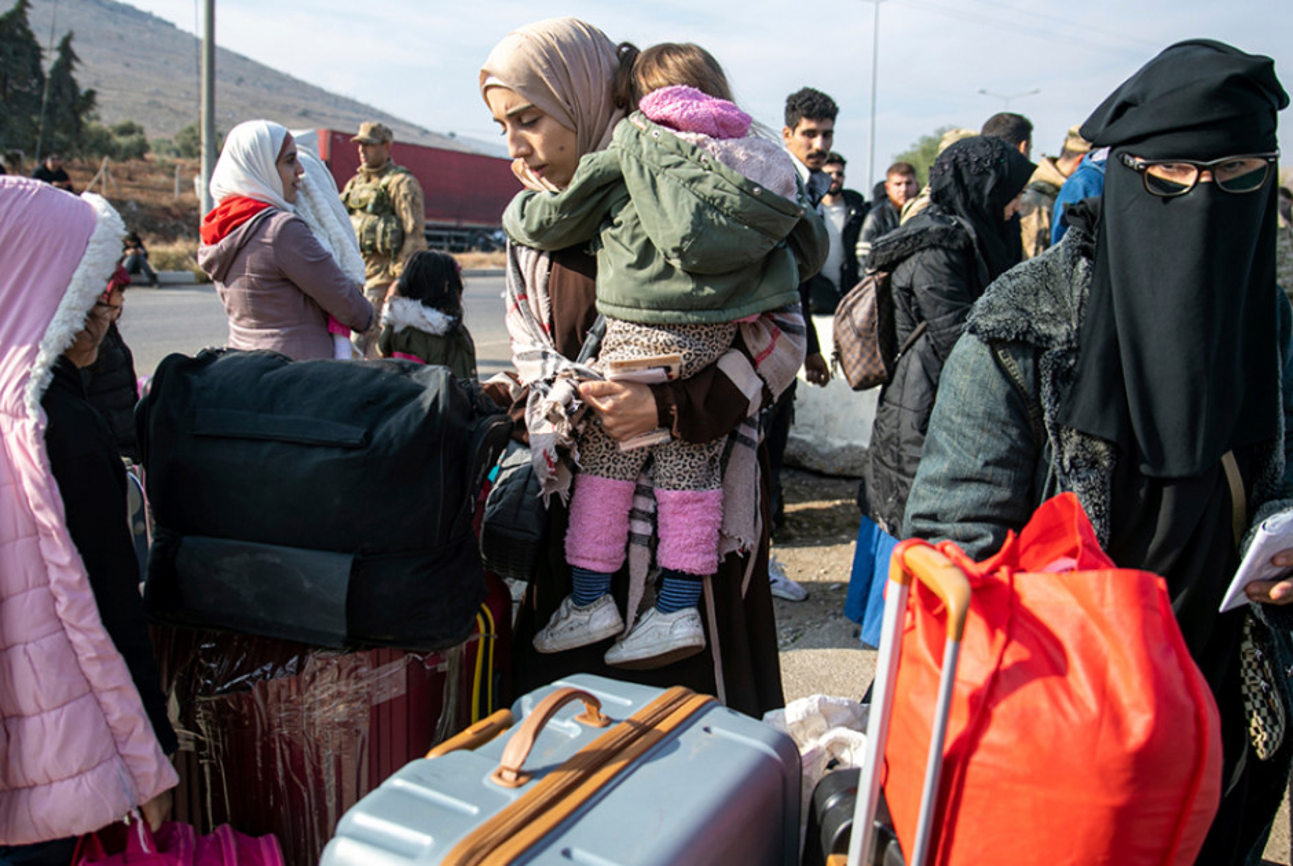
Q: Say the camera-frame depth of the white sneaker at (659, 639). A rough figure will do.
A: Around 5 ft.
